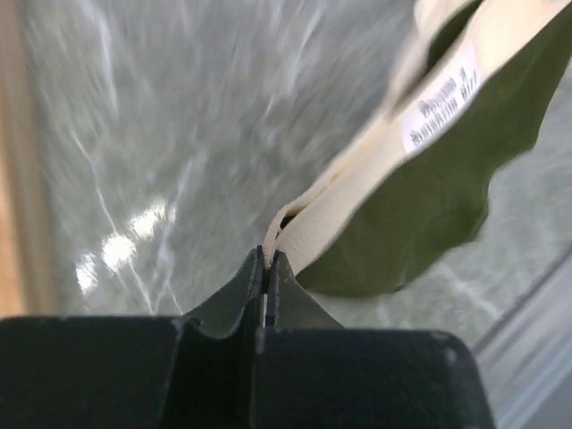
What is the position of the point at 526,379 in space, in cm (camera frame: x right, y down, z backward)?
(25.4, 17.0, -36.3)

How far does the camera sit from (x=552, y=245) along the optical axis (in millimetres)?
378

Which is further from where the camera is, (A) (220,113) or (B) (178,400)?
(A) (220,113)

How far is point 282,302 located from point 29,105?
288 mm

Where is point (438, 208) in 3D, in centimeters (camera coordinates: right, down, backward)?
(14.1, -0.7, -32.0)

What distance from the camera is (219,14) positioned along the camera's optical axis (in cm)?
31.0

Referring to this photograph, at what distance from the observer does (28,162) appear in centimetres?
25.4

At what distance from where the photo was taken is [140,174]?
290 millimetres

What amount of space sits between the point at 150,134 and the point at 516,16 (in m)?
0.268

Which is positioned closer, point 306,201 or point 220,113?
point 306,201

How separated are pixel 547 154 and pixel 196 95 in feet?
1.236

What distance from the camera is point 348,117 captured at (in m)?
0.332

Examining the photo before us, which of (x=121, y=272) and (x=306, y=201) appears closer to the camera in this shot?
(x=306, y=201)

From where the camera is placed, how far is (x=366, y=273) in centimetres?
31.1

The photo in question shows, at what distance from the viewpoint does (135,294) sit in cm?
28.5

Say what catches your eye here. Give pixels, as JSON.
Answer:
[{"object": "underwear", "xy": [419, 206]}]

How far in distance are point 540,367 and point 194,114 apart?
433 mm

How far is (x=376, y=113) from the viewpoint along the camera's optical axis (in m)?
0.338
